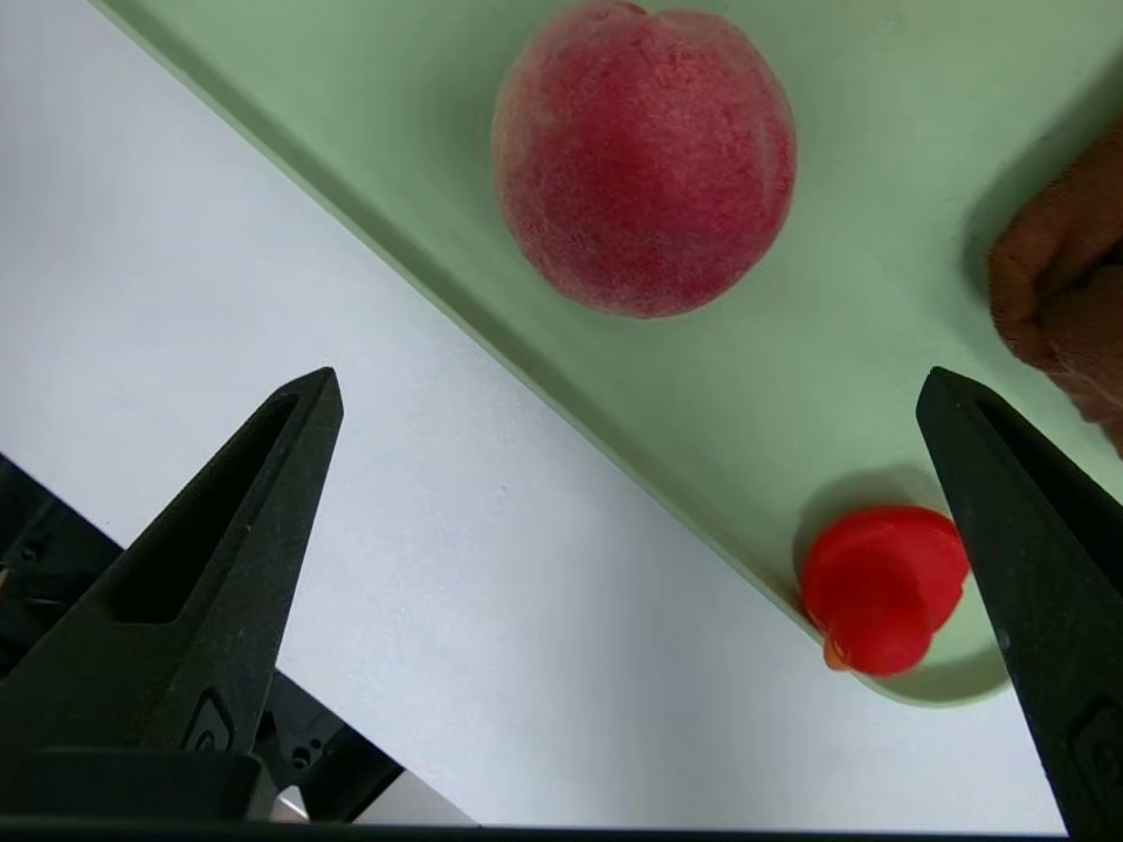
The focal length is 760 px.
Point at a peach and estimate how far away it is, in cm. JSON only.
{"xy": [641, 115], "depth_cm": 14.4}
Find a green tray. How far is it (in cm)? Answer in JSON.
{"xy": [745, 399], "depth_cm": 23.1}
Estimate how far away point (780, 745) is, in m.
0.263
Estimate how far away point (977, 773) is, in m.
0.260
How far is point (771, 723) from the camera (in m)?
0.261
